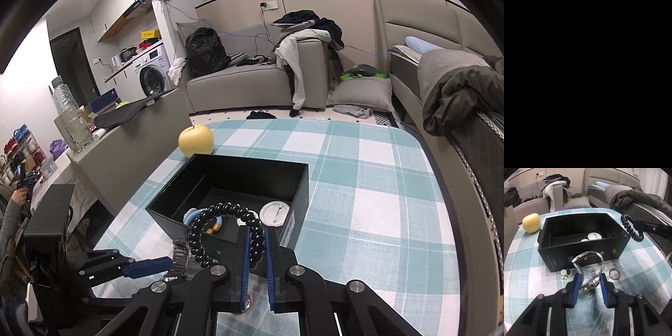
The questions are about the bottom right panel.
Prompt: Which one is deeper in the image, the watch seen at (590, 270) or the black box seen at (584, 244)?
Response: The watch.

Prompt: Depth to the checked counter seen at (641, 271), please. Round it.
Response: Roughly 17 cm.

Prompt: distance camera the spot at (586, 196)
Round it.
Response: Roughly 130 cm.

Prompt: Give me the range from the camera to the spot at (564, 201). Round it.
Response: Roughly 144 cm.

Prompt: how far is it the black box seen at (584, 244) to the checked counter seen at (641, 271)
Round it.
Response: Roughly 17 cm.

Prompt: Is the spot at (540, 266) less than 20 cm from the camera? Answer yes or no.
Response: Yes.

